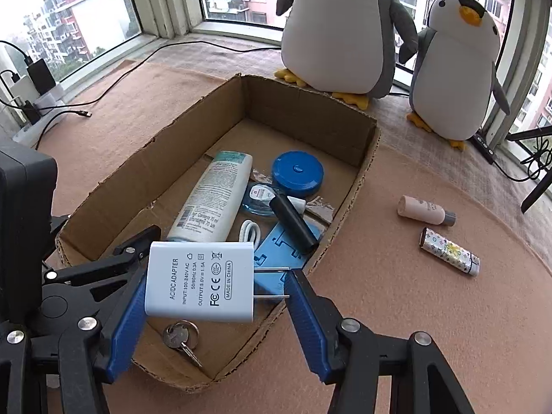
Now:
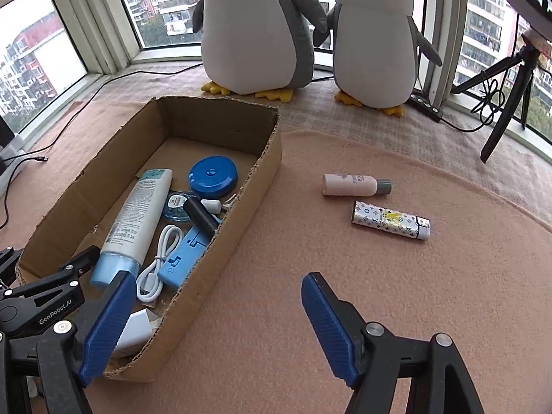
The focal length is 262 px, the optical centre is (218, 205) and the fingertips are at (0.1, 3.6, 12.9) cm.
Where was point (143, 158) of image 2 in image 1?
[215, 136]
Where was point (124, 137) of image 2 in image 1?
[203, 109]
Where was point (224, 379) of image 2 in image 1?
[289, 388]
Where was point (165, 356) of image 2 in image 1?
[238, 361]
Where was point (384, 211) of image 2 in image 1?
[447, 243]
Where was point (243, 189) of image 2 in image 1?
[354, 200]
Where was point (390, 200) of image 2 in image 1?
[451, 232]
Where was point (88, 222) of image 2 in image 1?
[145, 196]
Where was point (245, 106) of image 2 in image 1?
[343, 108]
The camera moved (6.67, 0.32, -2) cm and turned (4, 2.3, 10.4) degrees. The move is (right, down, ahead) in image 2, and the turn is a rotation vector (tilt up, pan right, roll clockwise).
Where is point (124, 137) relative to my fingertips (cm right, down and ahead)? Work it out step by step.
In image 1: (203, 109)
Lens distortion: too large to triangulate
Estimated depth ≈ 27.9 cm
Right of the camera ≈ -10.8 cm
Down from the camera ≈ -7.7 cm
From the fingertips = (right, down, depth) − fingertips = (-10.8, -7.7, 27.9) − (0.1, 3.6, 12.9) = (-10.9, -11.3, 15.0) cm
Between the fingers? no
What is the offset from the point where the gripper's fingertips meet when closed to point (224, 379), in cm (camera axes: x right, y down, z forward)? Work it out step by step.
In image 1: (289, 388)
Lens distortion: too large to triangulate
Estimated depth ≈ 16.6 cm
Right of the camera ≈ 0.5 cm
Down from the camera ≈ 13.2 cm
From the fingertips = (right, down, depth) − fingertips = (0.5, 13.2, 16.6) − (0.1, 3.6, 12.9) = (0.4, 9.6, 3.7) cm
Between the fingers? no
